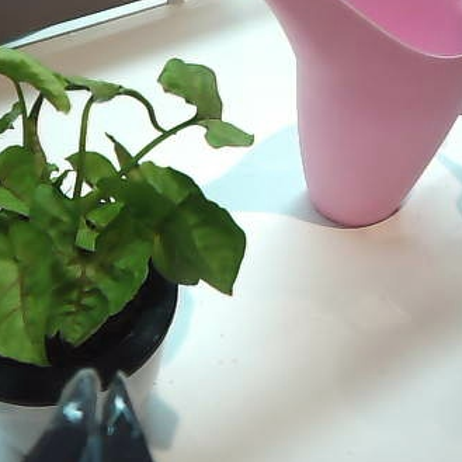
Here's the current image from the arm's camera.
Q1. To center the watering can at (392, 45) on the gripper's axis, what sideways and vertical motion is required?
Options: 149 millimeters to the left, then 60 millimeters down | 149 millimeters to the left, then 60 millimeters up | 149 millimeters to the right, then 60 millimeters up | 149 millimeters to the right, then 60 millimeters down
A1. 149 millimeters to the right, then 60 millimeters down

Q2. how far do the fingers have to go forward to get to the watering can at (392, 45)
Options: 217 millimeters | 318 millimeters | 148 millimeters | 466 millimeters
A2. 318 millimeters

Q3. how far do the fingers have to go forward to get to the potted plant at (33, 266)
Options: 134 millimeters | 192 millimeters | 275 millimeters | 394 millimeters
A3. 134 millimeters

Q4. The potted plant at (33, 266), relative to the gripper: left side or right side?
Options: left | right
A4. left

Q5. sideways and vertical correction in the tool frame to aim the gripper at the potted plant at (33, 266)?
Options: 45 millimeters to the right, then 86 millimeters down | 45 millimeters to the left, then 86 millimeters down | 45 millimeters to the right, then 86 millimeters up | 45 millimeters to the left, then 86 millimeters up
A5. 45 millimeters to the left, then 86 millimeters down

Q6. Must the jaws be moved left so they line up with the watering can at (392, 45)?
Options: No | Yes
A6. No

